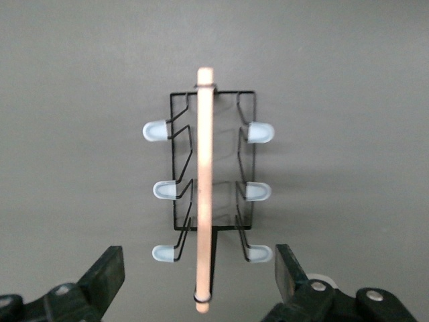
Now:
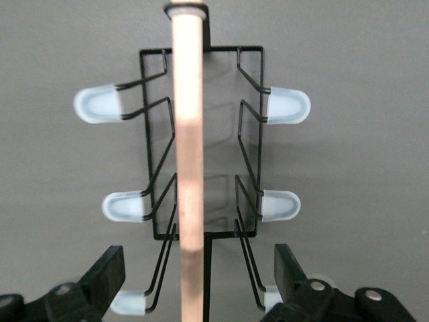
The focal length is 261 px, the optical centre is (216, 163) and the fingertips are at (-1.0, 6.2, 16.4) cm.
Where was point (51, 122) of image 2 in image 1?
[105, 141]
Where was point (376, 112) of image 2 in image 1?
[340, 136]
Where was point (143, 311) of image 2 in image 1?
[172, 260]
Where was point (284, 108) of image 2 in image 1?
[258, 134]
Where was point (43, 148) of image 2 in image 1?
[97, 160]
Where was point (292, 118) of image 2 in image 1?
[262, 140]
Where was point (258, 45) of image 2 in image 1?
[251, 90]
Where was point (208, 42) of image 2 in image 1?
[217, 90]
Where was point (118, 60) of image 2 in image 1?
[155, 99]
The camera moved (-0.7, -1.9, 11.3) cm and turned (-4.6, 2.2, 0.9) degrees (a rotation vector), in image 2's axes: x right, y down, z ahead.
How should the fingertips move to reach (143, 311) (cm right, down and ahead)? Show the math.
Same point in image 1: (172, 260)
Lens distortion: small
With the camera's turn undone = (172, 260) rotated by (4.6, -2.2, -0.9) degrees = (164, 238)
Parallax in y = 238 - 311 = -73 px
Pixels from centre = 238 - 163 = 75 px
Depth = (focal length * move down - pixels from centre * move ahead) / parallax = (261 * (-1.9) - 75 * 11.3) / (-73) = (-495.9 - 847.5) / (-73) = -1343.4 / (-73) = 18.4 cm
Right of the camera = (x - centre x) * depth / focal length = (143 - 216) * 18.4 / 261 = -5.1 cm
Down from the camera = (y - centre y) * depth / focal length = (311 - 163) * 18.4 / 261 = 10.4 cm
From the fingertips = (right, down, depth) - fingertips = (-5.1, 10.4, 18.4) - (-1.0, 6.2, 16.4) = (-4.1, 4.2, 2.0) cm
Between the fingers? no
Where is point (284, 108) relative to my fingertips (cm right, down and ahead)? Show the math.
Same point in image 1: (258, 134)
Lens distortion: small
With the camera's turn undone = (258, 134) rotated by (4.6, -2.2, -0.9) degrees = (248, 112)
Parallax in x = 248 - 284 = -36 px
Pixels from centre = 248 - 216 = 32 px
Depth = (focal length * move right - pixels from centre * move ahead) / parallax = (261 * (-0.7) - 32 * 11.3) / (-36) = (-182.7 - 361.6) / (-36) = -544.3 / (-36) = 15.1 cm
Right of the camera = (x - centre x) * depth / focal length = (284 - 216) * 15.1 / 261 = 3.9 cm
Down from the camera = (y - centre y) * depth / focal length = (108 - 163) * 15.1 / 261 = -3.2 cm
From the fingertips = (right, down, depth) - fingertips = (3.9, -3.2, 15.1) - (-1.0, 6.2, 16.4) = (4.9, -9.4, -1.3) cm
Between the fingers? no
